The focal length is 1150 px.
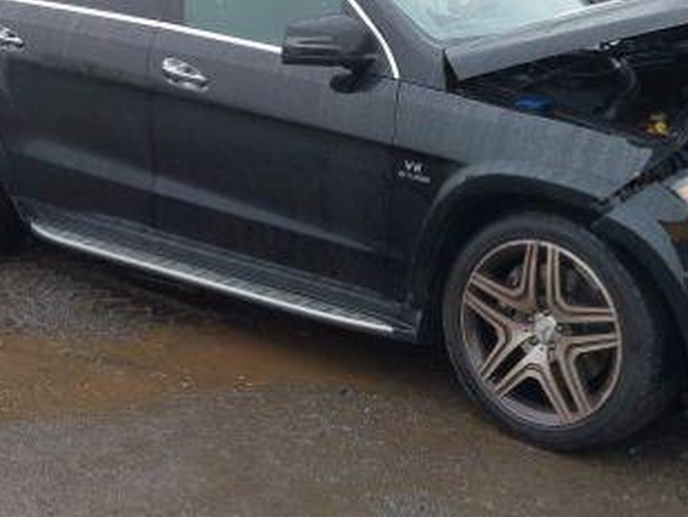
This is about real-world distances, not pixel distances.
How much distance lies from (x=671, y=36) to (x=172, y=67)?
1.98 metres

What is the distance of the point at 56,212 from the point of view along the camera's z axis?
5155mm

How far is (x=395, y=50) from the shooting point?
400 centimetres

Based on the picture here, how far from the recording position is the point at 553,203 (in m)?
3.68

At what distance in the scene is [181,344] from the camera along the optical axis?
185 inches

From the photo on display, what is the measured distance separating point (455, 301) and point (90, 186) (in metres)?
1.85

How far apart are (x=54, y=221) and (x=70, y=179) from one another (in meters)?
0.26

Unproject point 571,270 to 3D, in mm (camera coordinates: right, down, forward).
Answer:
(730, 39, 3676)

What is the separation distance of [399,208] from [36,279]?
221 cm

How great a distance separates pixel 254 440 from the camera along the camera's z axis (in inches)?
153

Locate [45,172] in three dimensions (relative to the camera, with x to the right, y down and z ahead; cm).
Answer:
(-131, -38, 510)

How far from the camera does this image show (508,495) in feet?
11.6

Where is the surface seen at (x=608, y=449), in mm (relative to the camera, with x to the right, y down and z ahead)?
(872, 625, 3790)

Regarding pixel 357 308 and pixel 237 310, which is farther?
pixel 237 310

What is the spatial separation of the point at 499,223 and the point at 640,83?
0.66m

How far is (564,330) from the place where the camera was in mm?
3717

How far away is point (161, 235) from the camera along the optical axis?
478 centimetres

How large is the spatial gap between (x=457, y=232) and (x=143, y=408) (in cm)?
127

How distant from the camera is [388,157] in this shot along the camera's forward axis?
13.1 feet

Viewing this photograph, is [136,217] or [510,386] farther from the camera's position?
[136,217]
